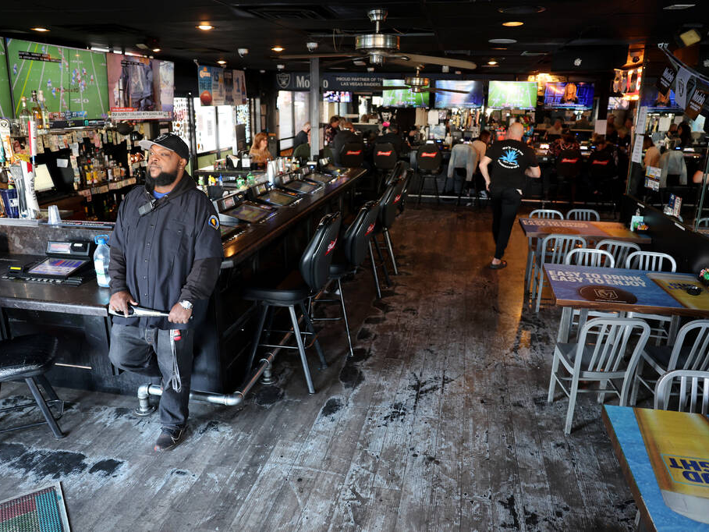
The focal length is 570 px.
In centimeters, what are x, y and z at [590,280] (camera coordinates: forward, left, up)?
(365, -153, -9)

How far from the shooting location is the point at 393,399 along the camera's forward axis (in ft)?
11.7

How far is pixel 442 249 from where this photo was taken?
730 cm

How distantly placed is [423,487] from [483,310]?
2617mm

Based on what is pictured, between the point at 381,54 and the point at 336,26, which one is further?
the point at 336,26

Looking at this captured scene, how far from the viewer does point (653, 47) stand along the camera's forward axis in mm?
5253

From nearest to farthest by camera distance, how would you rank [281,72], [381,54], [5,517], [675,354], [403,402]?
1. [5,517]
2. [675,354]
3. [403,402]
4. [381,54]
5. [281,72]

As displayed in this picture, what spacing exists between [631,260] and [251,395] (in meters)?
3.16

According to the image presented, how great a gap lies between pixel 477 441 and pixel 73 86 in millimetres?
6759

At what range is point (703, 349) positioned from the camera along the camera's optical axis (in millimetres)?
2915

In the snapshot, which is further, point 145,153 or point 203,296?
point 145,153

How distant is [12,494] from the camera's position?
2.66 meters

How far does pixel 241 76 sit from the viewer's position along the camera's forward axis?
488 inches

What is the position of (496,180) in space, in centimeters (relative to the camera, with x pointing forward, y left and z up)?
(606, -152, 91)

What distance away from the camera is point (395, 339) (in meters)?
4.48

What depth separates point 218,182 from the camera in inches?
219

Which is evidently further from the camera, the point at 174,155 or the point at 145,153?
the point at 145,153

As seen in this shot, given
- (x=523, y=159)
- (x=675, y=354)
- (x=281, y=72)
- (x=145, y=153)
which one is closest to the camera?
(x=675, y=354)

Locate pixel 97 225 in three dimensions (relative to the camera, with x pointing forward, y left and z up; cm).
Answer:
(356, 160, 25)

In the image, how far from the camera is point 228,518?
253 cm

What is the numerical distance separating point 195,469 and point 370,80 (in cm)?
1156

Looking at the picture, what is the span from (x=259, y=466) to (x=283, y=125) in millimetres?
14881

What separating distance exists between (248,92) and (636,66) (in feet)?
28.7
